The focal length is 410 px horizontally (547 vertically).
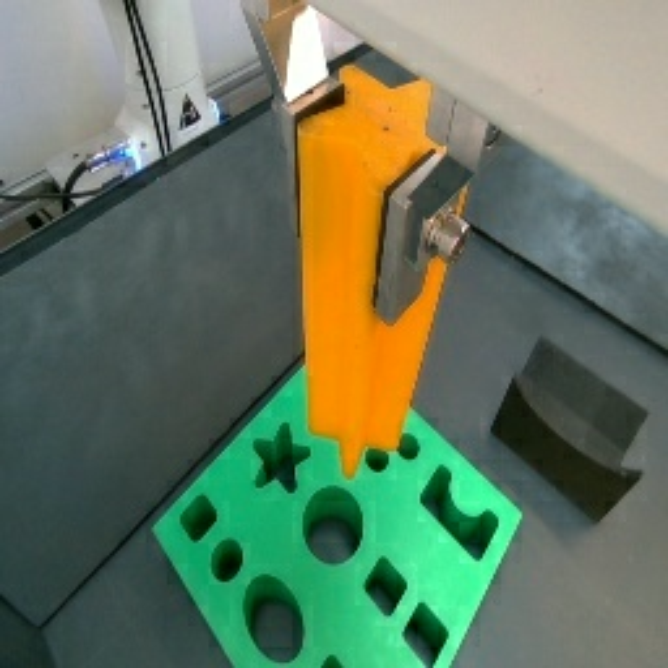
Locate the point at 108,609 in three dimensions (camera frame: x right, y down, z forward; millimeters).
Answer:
(-196, 184, 363)

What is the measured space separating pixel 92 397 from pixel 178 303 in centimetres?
10.4

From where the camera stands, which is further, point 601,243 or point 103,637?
point 601,243

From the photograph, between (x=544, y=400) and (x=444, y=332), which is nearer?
(x=544, y=400)

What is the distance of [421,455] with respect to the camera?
1.266 feet

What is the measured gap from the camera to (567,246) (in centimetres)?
56.2

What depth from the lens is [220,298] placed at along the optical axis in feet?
1.470

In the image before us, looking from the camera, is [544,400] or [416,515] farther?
[544,400]

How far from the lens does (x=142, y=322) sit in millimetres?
403

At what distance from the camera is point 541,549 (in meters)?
0.391

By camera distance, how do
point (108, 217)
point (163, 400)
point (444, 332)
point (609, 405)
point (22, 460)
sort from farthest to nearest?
point (444, 332) → point (609, 405) → point (163, 400) → point (108, 217) → point (22, 460)

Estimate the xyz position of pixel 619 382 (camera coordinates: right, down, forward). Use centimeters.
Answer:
(35.6, 4.1, 49.0)

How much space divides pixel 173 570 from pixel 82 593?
0.082 meters

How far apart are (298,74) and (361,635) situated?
0.979ft

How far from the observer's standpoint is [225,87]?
37.38 inches

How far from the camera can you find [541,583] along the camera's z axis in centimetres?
37.5

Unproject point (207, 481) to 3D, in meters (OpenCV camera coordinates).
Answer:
(-0.108, 0.099, 0.373)

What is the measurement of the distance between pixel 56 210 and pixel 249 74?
52.3cm

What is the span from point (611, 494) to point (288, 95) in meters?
0.409

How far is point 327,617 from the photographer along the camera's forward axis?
0.316m

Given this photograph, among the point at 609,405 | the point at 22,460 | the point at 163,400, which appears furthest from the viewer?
the point at 609,405

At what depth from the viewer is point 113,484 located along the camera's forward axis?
0.387 m

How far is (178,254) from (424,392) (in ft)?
0.976
